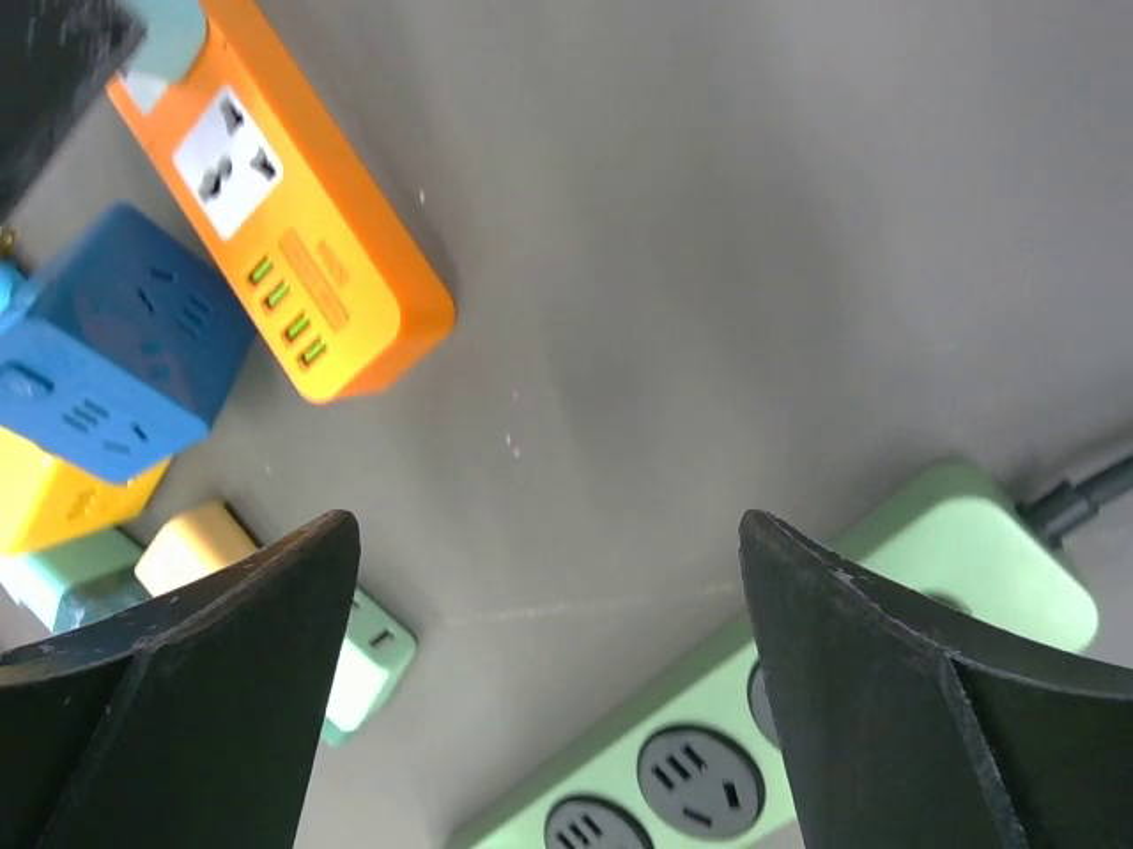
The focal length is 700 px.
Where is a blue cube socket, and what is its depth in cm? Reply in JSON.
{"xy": [115, 365], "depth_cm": 20.1}
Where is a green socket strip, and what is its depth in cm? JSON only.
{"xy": [701, 780], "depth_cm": 19.6}
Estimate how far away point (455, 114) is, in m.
0.215
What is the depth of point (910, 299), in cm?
17.8
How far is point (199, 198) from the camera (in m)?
0.221
